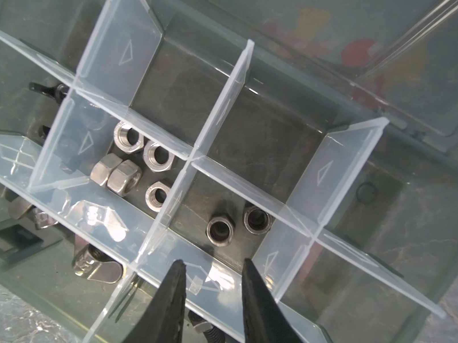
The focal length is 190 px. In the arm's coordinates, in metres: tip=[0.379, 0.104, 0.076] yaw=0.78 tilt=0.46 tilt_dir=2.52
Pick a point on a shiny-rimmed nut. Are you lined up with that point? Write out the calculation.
Shiny-rimmed nut: pixel (158, 189)
Spot straight below the gripper: (221, 234)
Offset right in the image ≈ -0.051 m
Offset up in the image ≈ 0.032 m
Image right, in the arm's axes = (cos(yaw), sin(yaw)) = (cos(0.78), sin(0.78)) = (0.711, 0.703)
Image up, in the arm's axes = (-sin(yaw), cos(yaw)) = (-0.703, 0.711)
Move = offset right · image right + offset up · image up = -0.051 · (0.711, 0.703) + 0.032 · (-0.703, 0.711) = (-0.059, -0.013) m
Target = tip + move = (0.379, 0.104) + (-0.059, -0.013) = (0.320, 0.091) m
Length of the move = √((-0.059)² + (-0.013)²) = 0.060 m
Lined up (within 0.02 m)? 0.060 ≥ 0.02, so no
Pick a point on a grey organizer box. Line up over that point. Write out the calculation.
Grey organizer box: pixel (137, 238)
Spot straight below the gripper: (221, 234)
Offset right in the image ≈ -0.054 m
Offset up in the image ≈ 0.005 m (measured parallel to the ground, though from here the point appears below the landing spot)
Image right, in the arm's axes = (cos(yaw), sin(yaw)) = (cos(0.78), sin(0.78)) = (0.711, 0.703)
Image up, in the arm's axes = (-sin(yaw), cos(yaw)) = (-0.703, 0.711)
Move = offset right · image right + offset up · image up = -0.054 · (0.711, 0.703) + 0.005 · (-0.703, 0.711) = (-0.042, -0.034) m
Target = tip + move = (0.379, 0.104) + (-0.042, -0.034) = (0.337, 0.070) m
Length of the move = √((-0.042)² + (-0.034)²) = 0.054 m
Lined up before the move (within 0.02 m)? 0.054 ≥ 0.02, so no
